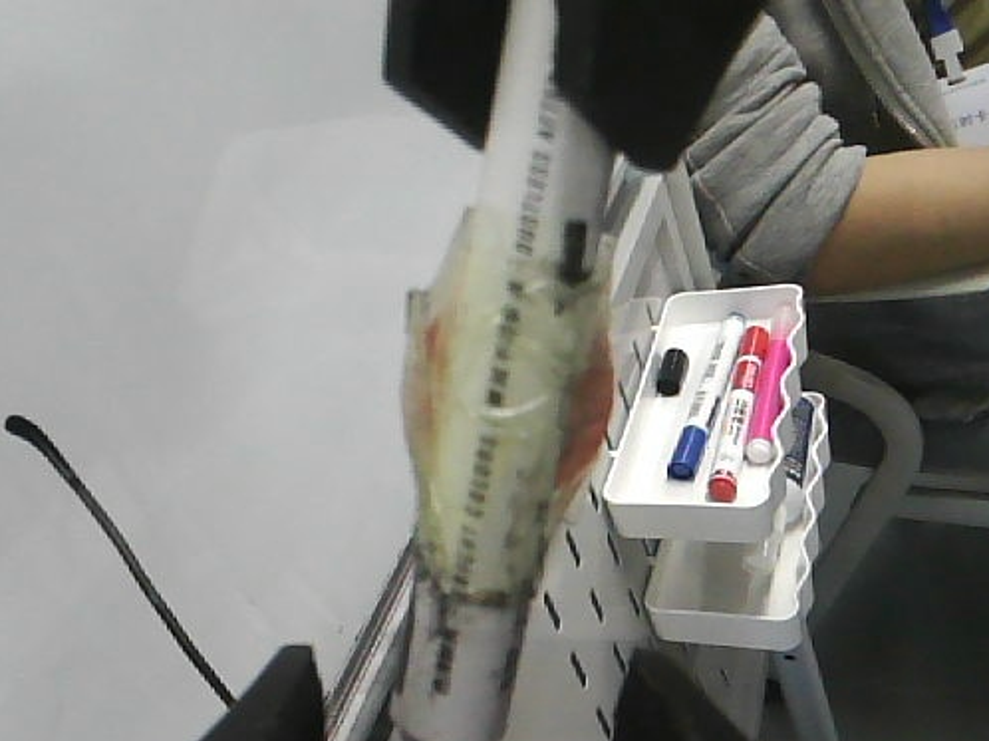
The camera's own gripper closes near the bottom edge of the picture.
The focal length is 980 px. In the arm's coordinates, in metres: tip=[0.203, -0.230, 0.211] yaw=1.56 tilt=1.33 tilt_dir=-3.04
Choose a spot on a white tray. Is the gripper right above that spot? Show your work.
White tray: at (652, 507)
Where the gripper would land: (466, 715)
Error right in the image ≈ -0.002 m
Error up in the image ≈ 0.316 m
Image right, in the arm's axes = (cos(yaw), sin(yaw)) = (cos(1.56), sin(1.56)) = (0.011, 1.000)
Image up, in the arm's axes = (-sin(yaw), cos(yaw)) = (-1.000, 0.011)
Move = error right × image right + error up × image up = -0.002 × (0.011, 1.000) + 0.316 × (-1.000, 0.011) = (-0.316, 0.001) m
Goal = tip + move = (0.203, -0.230) + (-0.316, 0.001) = (-0.113, -0.229) m
Length of the move = √((-0.316)² + 0.001²) = 0.316 m
Lined up (within 0.02 m)? 0.316 ≥ 0.02, so no
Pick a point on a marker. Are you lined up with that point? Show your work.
Marker: at (682, 465)
Where the gripper would land: (466, 715)
Error right in the image ≈ 0.018 m
Error up in the image ≈ 0.349 m
Image right, in the arm's axes = (cos(yaw), sin(yaw)) = (cos(1.56), sin(1.56)) = (0.011, 1.000)
Image up, in the arm's axes = (-sin(yaw), cos(yaw)) = (-1.000, 0.011)
Move = error right × image right + error up × image up = 0.018 × (0.011, 1.000) + 0.349 × (-1.000, 0.011) = (-0.349, 0.022) m
Goal = tip + move = (0.203, -0.230) + (-0.349, 0.022) = (-0.146, -0.208) m
Length of the move = √((-0.349)² + 0.022²) = 0.350 m
Lined up (within 0.02 m)? 0.350 ≥ 0.02, so no
